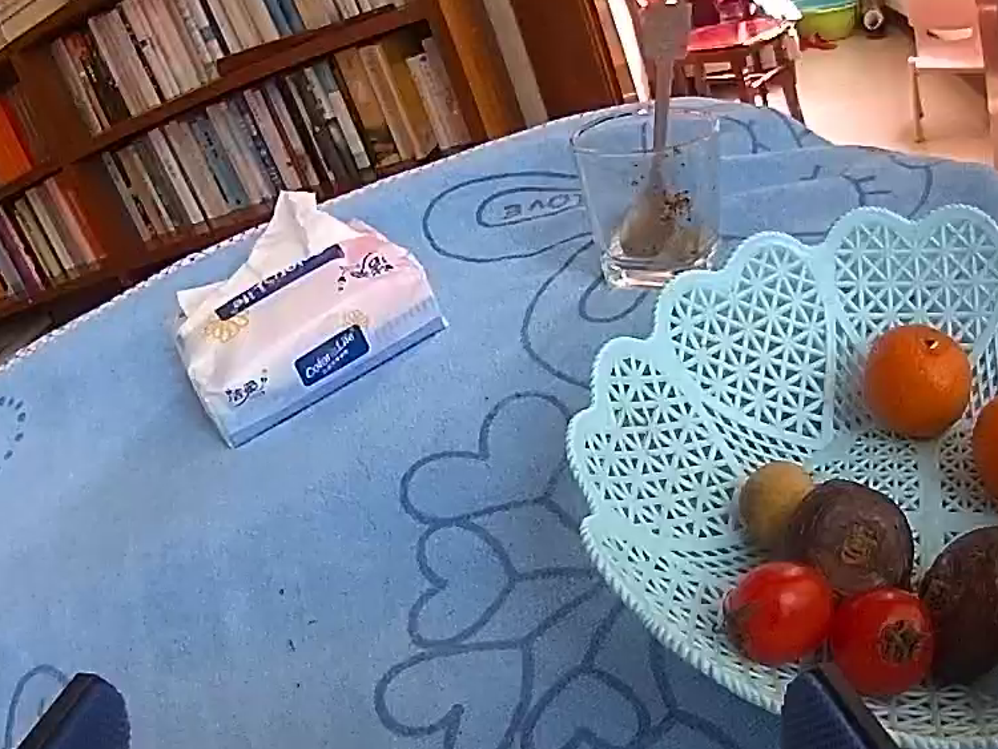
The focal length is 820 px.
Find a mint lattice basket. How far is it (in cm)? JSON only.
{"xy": [745, 374], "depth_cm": 27.8}
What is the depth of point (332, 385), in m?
0.398
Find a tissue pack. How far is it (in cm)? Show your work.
Position in the image: (325, 296)
Endpoints: (183, 366), (392, 244)
Apparent size = √((392 − 183)² + (366 − 244)²) = 242 px
Actual size ≈ 12.2 cm
Depth = focal length × actual size / apparent size = 820 × 12.2 / 242 = 41.3 cm
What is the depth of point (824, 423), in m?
0.272
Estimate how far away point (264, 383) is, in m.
0.382
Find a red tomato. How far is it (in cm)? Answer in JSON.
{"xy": [878, 632], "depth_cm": 17.3}
